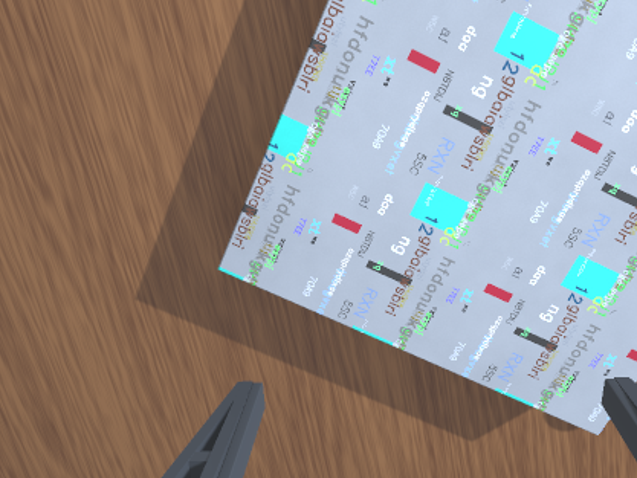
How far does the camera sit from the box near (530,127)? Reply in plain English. About 24.9cm from the camera.
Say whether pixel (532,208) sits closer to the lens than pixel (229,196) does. yes
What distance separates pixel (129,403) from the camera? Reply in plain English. Looks like 39.6cm.
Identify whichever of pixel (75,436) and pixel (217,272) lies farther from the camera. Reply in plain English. Pixel (75,436) lies farther out.
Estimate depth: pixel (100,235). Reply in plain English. Maybe 35.7cm.
